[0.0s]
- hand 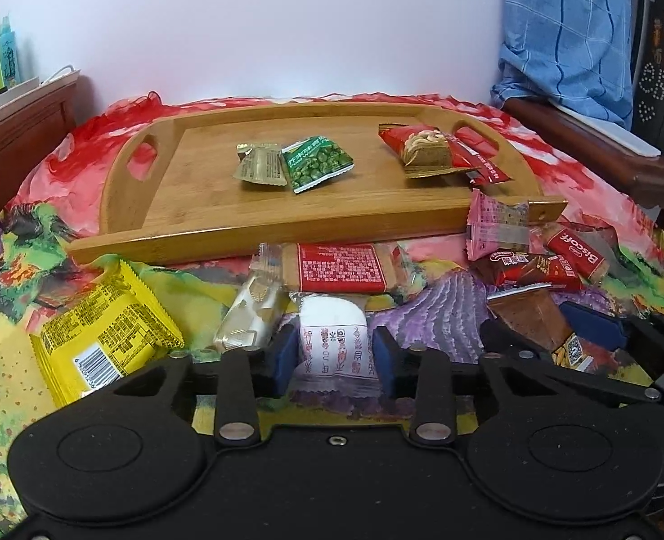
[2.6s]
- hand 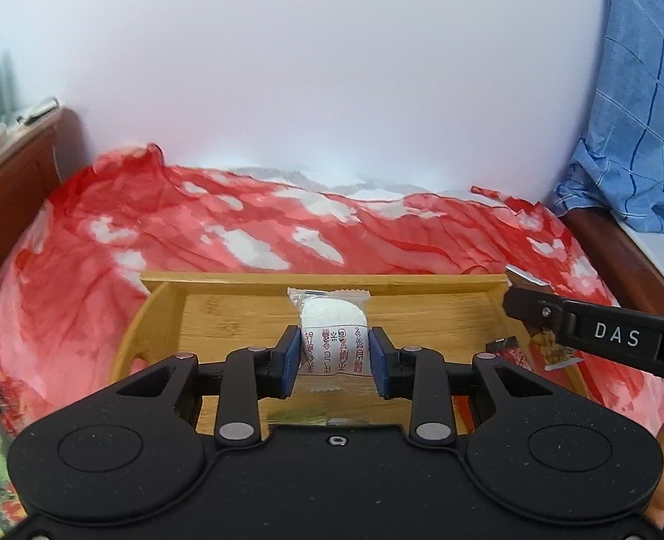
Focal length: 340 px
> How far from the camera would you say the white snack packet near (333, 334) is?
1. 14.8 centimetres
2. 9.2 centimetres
1.
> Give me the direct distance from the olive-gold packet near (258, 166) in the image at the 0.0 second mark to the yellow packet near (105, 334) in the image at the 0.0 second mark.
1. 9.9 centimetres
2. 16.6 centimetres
2.
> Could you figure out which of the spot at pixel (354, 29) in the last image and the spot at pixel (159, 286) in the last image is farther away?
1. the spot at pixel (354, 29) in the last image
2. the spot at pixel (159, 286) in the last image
1.
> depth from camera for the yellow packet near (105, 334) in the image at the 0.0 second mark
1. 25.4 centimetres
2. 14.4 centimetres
2.
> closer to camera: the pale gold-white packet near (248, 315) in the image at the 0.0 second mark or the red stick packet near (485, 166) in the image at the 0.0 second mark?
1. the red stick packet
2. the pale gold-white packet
2.
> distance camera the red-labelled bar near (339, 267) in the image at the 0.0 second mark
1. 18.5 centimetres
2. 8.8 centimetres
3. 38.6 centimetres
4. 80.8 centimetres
1.
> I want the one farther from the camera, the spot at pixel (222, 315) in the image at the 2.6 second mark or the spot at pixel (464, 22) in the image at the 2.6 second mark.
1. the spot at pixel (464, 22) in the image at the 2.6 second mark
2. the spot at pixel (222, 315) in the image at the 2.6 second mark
1.
